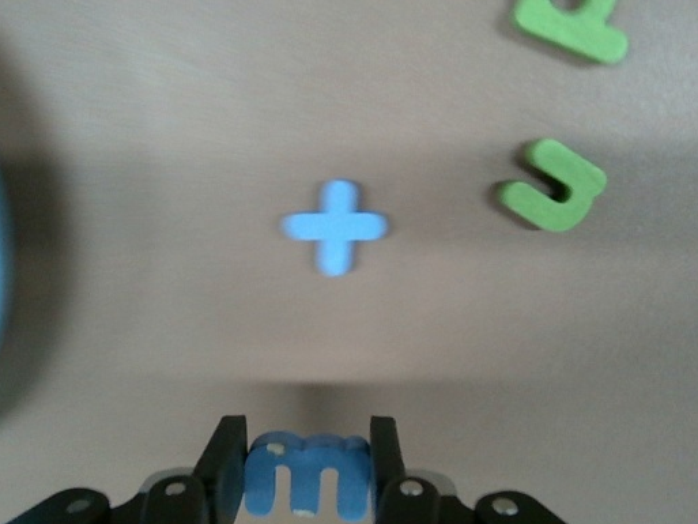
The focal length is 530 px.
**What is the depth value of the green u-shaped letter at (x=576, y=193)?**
~15.5 cm.

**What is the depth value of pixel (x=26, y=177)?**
~17.2 cm.

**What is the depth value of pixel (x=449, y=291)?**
~17.3 cm.

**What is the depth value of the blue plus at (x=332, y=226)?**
~16.3 cm.

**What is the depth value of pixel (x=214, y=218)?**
~17.2 cm.

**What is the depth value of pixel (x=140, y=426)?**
~19.2 cm.

